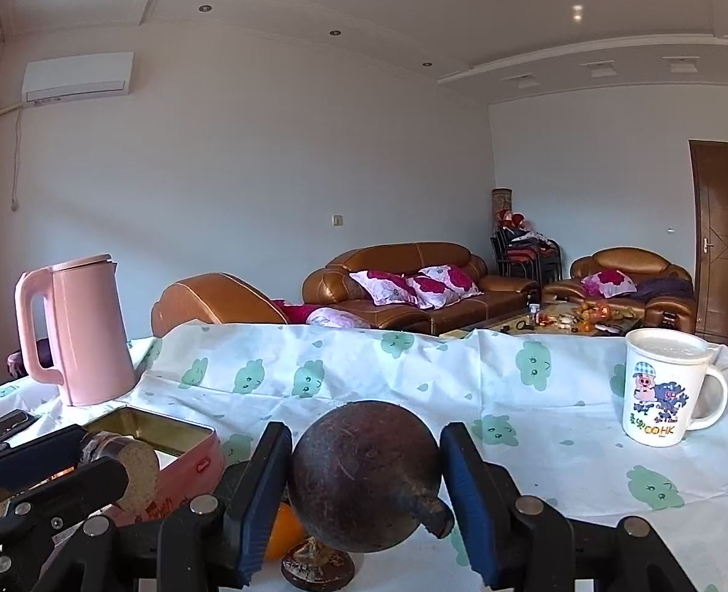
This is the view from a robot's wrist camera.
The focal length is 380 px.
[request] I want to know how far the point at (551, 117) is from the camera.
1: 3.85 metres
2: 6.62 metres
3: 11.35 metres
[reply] 1
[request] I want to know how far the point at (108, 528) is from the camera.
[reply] 0.06 metres.
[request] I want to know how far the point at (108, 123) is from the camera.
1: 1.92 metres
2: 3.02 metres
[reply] 1
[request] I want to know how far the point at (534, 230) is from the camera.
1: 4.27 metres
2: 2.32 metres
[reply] 1
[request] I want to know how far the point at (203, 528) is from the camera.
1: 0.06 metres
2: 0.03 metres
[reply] 1
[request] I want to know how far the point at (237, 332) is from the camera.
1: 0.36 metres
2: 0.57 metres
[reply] 2
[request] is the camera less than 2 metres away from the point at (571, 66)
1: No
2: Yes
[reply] 1
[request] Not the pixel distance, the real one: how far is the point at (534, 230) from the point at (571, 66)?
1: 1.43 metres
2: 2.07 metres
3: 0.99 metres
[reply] 2
